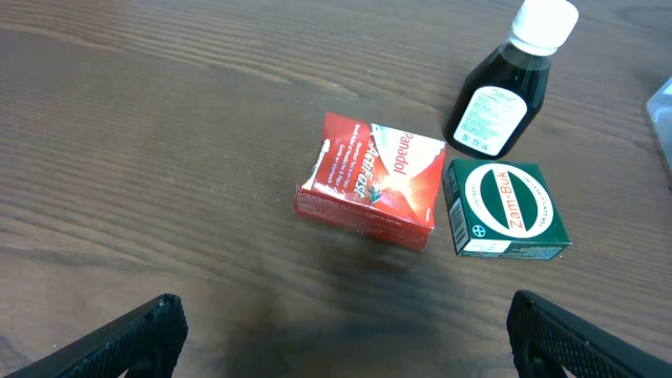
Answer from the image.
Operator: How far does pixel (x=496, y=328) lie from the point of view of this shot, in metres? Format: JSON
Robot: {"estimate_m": 0.196}
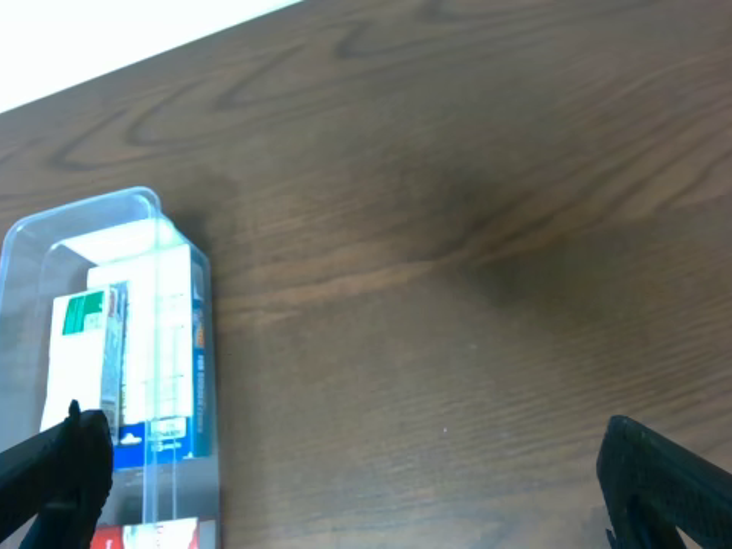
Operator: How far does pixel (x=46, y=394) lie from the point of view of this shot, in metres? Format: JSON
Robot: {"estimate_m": 0.364}
